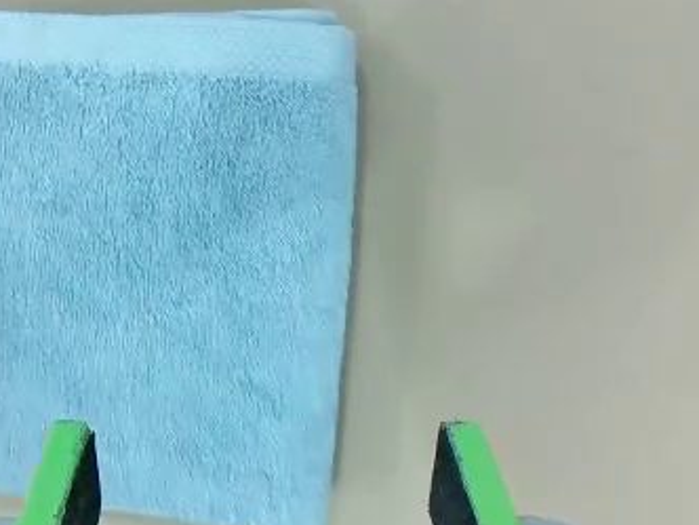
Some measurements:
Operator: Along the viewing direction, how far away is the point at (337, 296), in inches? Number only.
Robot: 10.0
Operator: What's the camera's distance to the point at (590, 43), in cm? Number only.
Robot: 25.0
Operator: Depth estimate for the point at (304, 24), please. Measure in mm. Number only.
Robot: 239
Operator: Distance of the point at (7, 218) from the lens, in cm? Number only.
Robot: 25.5
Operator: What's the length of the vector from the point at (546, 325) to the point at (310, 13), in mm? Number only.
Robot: 134
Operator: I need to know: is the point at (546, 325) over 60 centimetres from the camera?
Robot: No.
